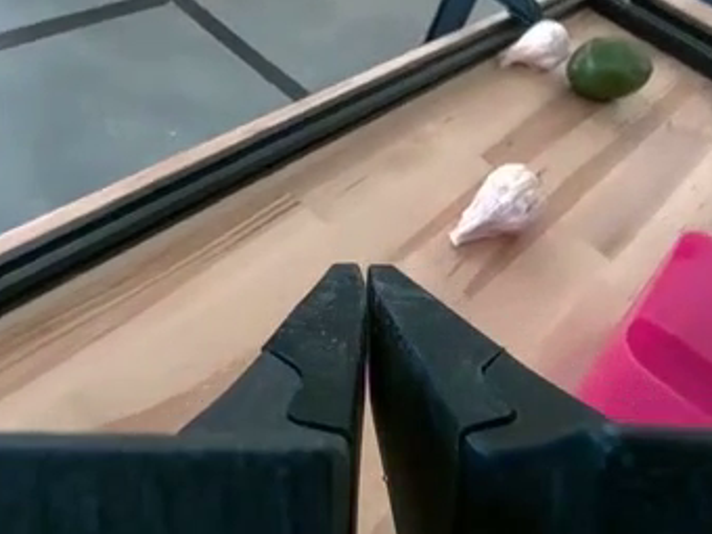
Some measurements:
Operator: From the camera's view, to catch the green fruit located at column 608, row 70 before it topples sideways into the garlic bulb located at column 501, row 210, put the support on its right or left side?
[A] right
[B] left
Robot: B
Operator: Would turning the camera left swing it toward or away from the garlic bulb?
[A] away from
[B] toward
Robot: A
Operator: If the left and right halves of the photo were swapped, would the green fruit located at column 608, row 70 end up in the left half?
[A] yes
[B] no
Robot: A
